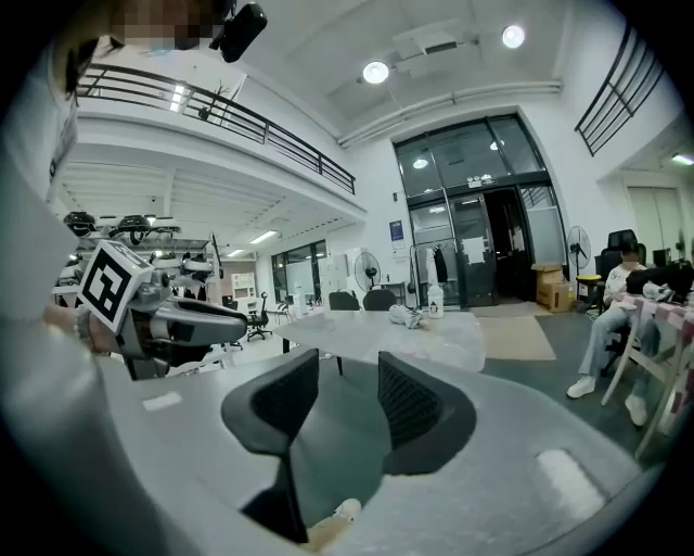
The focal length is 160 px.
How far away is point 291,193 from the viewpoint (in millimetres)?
2294

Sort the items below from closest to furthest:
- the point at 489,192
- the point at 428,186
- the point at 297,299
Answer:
the point at 489,192
the point at 428,186
the point at 297,299

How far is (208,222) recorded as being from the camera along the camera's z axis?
9.427ft

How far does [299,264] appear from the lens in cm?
564.4

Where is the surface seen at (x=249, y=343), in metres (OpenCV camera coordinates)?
(-2.217, 1.617, 3.198)

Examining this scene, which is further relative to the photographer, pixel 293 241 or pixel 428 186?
pixel 293 241

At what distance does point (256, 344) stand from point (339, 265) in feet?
8.790

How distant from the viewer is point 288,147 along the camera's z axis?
2.457 metres

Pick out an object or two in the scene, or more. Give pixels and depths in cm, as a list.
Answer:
- table [369,332]: 81.5 cm

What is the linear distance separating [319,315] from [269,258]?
16.650 feet

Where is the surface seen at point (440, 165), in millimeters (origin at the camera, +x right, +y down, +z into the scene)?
(2247, -2582, 3239)

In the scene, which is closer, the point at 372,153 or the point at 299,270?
the point at 372,153

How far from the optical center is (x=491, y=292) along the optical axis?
2.840 metres

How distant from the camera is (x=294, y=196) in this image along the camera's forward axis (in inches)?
93.65

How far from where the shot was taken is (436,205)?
341.6cm

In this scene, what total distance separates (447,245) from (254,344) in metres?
4.795

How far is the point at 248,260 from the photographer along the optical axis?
5.413 metres

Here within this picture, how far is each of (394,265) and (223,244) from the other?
3.275 meters
